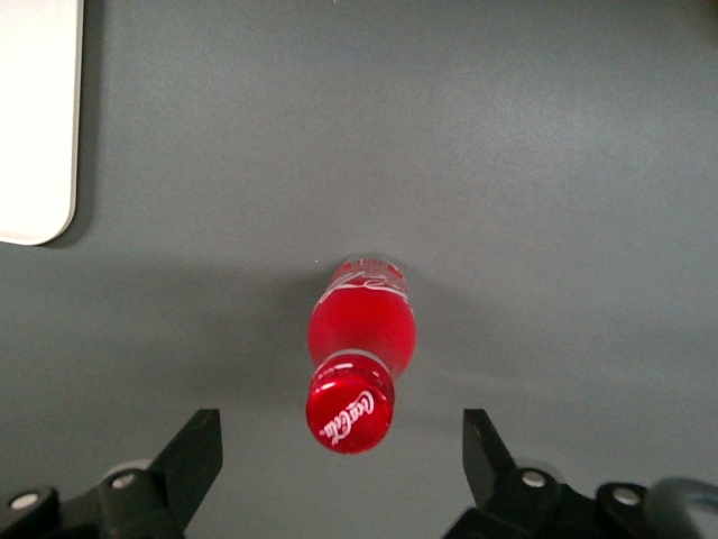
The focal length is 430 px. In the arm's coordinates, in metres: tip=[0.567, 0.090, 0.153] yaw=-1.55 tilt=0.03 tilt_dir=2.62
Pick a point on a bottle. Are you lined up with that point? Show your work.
Bottle: at (362, 326)
Where the gripper would land: (355, 308)
Error right in the image ≈ 0.010 m
Error up in the image ≈ 0.027 m (as if seen from straight overhead; perspective puts the point's pixel below the landing spot)
Image right, in the arm's axes = (cos(yaw), sin(yaw)) = (cos(-1.55), sin(-1.55)) = (0.021, -1.000)
Image up, in the arm's axes = (-sin(yaw), cos(yaw)) = (1.000, 0.021)
Move = error right × image right + error up × image up = 0.010 × (0.021, -1.000) + 0.027 × (1.000, 0.021) = (0.027, -0.009) m
New position = tip + move = (0.567, 0.090) + (0.027, -0.009) = (0.594, 0.081) m
Distance to move = √(0.027² + (-0.009)²) = 0.028 m
Lined up (within 0.02 m)? 0.028 ≥ 0.02, so no
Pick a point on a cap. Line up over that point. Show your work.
Cap: at (350, 403)
Where the gripper would land: (355, 308)
Error right in the image ≈ 0.007 m
Error up in the image ≈ 0.020 m (as if seen from straight overhead; perspective puts the point's pixel below the landing spot)
Image right, in the arm's axes = (cos(yaw), sin(yaw)) = (cos(-1.55), sin(-1.55)) = (0.021, -1.000)
Image up, in the arm's axes = (-sin(yaw), cos(yaw)) = (1.000, 0.021)
Move = error right × image right + error up × image up = 0.007 × (0.021, -1.000) + 0.020 × (1.000, 0.021) = (0.020, -0.007) m
New position = tip + move = (0.567, 0.090) + (0.020, -0.007) = (0.587, 0.083) m
Distance to move = √(0.020² + (-0.007)²) = 0.021 m
Lined up before moving (within 0.02 m)? 0.021 ≥ 0.02, so no
